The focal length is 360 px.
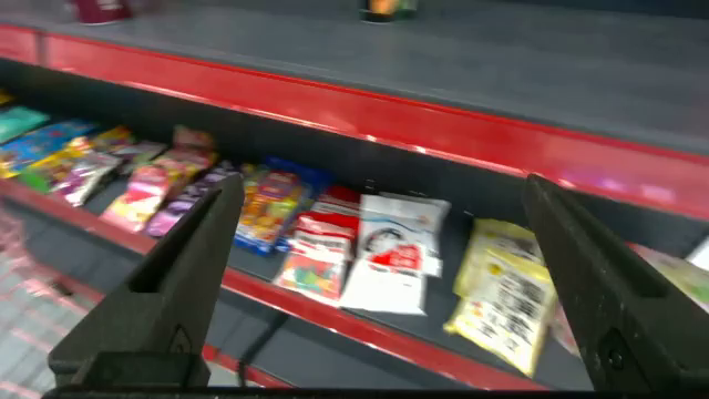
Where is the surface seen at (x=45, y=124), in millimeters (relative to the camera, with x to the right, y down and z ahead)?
(-890, -222, 1040)

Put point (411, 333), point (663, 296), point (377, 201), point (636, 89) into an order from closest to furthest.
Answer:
1. point (663, 296)
2. point (636, 89)
3. point (411, 333)
4. point (377, 201)

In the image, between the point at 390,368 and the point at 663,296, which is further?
the point at 390,368

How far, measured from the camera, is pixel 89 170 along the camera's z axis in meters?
0.86

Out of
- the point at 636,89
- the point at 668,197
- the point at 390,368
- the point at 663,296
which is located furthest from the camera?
the point at 390,368

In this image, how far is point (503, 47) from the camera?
1.261ft

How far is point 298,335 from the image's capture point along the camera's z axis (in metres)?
1.01

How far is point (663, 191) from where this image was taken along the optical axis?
0.843ft

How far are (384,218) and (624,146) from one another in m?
0.47

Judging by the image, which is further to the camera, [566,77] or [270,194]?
[270,194]

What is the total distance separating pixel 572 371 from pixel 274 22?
658 mm

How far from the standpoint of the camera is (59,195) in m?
0.83

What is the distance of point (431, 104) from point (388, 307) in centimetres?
41.3

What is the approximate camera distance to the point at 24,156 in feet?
2.98

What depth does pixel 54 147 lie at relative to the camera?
0.94 m

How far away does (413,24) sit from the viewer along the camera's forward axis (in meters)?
0.44

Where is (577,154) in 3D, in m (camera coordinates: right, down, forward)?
(0.162, -0.034, 0.266)

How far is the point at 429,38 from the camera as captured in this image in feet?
1.33

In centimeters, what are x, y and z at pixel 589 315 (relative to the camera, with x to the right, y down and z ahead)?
(5.8, 2.8, 9.0)

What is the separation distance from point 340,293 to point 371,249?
0.09 m

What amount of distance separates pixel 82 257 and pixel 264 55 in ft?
3.91

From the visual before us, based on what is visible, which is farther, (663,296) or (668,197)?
(668,197)

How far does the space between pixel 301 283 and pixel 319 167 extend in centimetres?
30.0
